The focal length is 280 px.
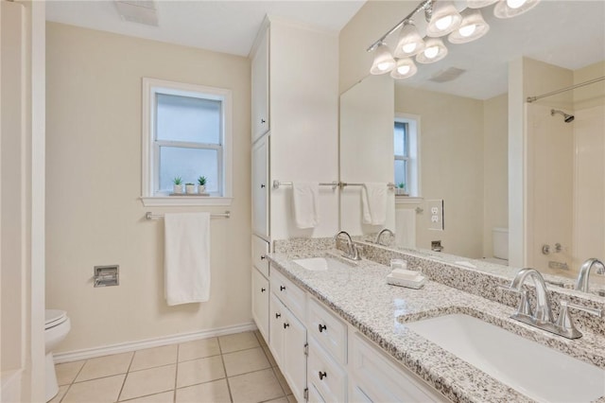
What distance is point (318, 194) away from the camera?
2195 millimetres

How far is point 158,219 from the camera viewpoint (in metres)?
2.43

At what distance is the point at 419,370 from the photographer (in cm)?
69

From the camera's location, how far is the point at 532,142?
1.10m

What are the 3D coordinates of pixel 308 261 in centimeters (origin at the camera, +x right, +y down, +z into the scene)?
(4, 42, 199)

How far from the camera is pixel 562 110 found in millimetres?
1012

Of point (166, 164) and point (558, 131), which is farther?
point (166, 164)

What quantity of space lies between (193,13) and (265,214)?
1.56m

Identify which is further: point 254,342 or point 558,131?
point 254,342

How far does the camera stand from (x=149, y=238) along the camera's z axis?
2.42 m

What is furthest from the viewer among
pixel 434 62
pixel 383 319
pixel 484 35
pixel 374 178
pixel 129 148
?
pixel 129 148

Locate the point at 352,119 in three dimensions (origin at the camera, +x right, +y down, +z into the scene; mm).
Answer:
(385, -634, 2207)

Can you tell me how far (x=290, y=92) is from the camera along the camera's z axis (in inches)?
86.0

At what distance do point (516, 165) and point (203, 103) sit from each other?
99.1 inches

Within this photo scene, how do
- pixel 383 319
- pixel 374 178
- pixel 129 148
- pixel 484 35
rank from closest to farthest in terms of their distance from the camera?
pixel 383 319 → pixel 484 35 → pixel 374 178 → pixel 129 148

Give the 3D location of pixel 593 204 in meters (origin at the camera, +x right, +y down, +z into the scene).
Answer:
(0.95, 0.01, 0.93)

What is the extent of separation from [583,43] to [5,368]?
1.99 meters

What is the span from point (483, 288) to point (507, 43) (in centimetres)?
100

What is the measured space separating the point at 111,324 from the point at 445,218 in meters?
2.62

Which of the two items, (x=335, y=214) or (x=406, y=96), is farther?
(x=335, y=214)

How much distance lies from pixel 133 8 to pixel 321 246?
7.16 feet

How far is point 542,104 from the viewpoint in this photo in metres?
1.06

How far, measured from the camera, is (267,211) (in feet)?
7.06
